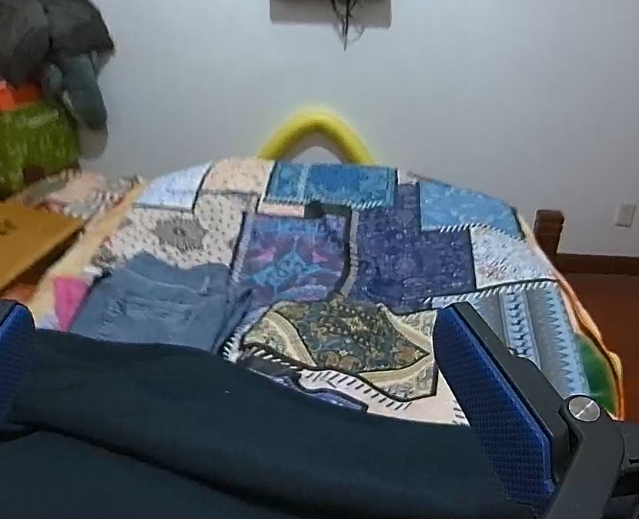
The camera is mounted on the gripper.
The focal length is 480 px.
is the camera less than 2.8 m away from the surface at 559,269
Yes.

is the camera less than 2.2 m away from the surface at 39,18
Yes.

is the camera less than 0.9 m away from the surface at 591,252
No.

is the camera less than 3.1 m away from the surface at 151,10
Yes.

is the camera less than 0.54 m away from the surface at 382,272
No.

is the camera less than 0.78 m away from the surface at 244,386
Yes.

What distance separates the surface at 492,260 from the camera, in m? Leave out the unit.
0.70

